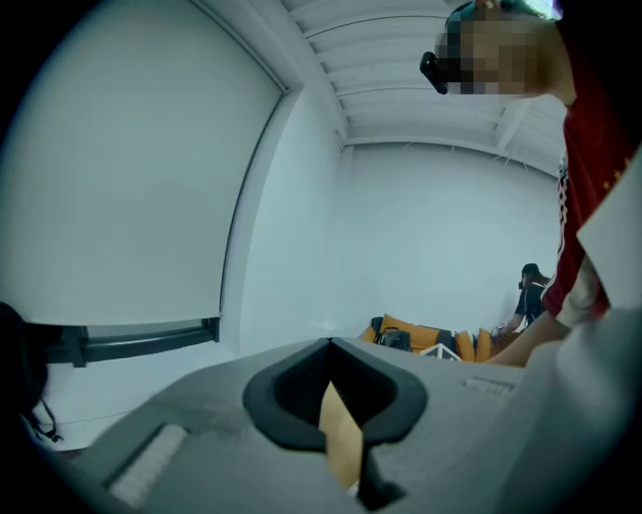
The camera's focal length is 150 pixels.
- Is point (389, 170) more distant from the camera than 1 m?
- yes
- How far is point (441, 199) from me, looking through this camera? Roughly is fine.
- 1.3 m
- Is point (451, 246) nearer than 0.5 m to the camera or not?
- no
- what depth is point (372, 214) at
Roughly is fine.
- 1.5 m
- What's the depth to point (374, 320)? Roughly is fine.
- 1.4 m
- For this image, determine the depth of point (232, 208). Roughly is fine.
- 0.8 m
